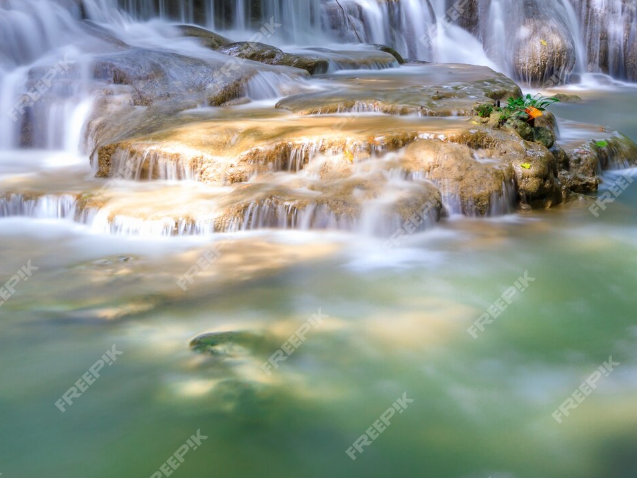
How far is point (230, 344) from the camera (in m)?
4.070
